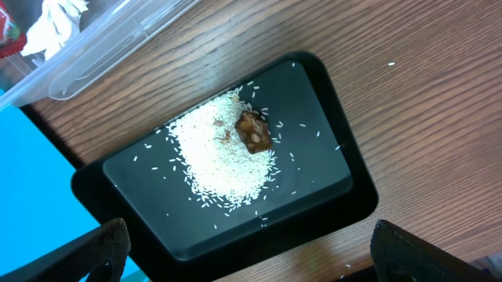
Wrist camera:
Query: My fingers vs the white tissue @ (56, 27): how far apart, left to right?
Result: 16.4 centimetres to the left
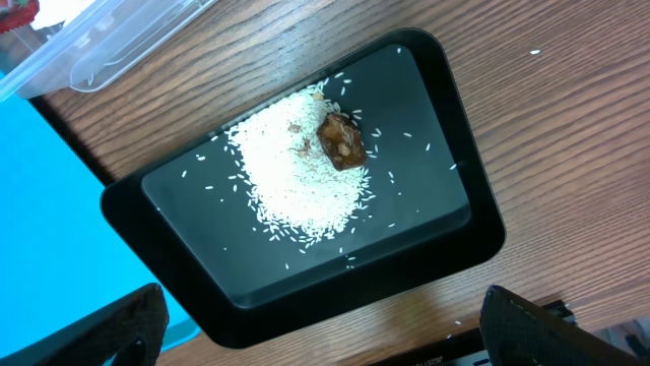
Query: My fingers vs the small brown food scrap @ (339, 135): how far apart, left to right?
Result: 1.2 centimetres to the right
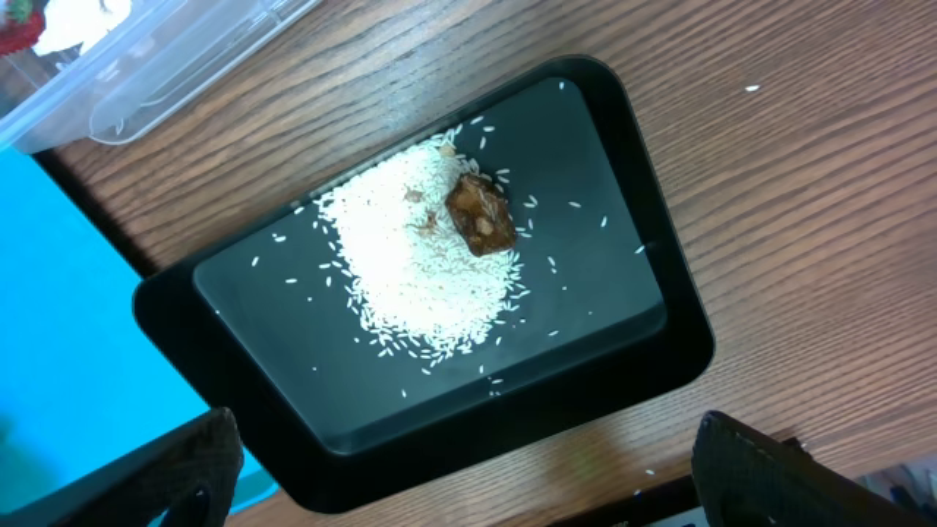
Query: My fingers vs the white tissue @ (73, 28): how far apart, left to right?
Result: 18.0 centimetres to the left
